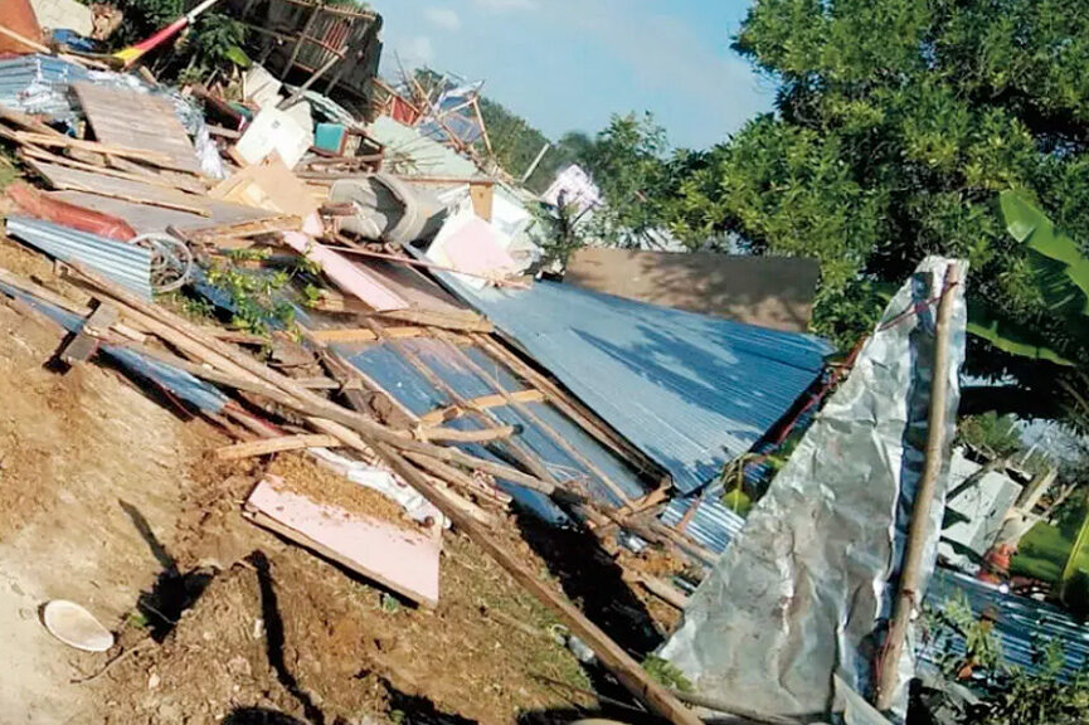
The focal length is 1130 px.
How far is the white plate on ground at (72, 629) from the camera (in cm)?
503.5
